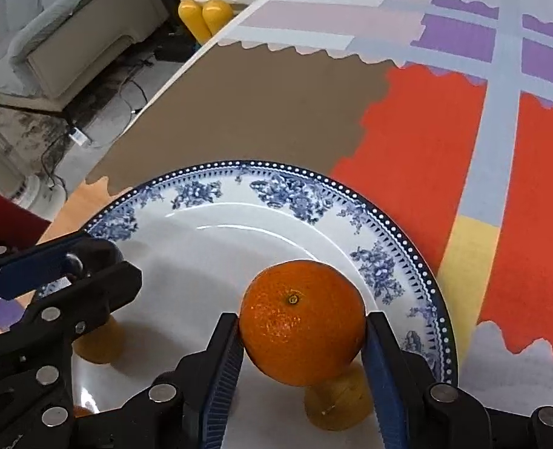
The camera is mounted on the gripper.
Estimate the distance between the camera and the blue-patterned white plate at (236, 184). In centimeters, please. 20.1cm
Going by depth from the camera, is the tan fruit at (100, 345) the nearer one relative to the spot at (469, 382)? no
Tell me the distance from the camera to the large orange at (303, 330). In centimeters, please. 9.9cm
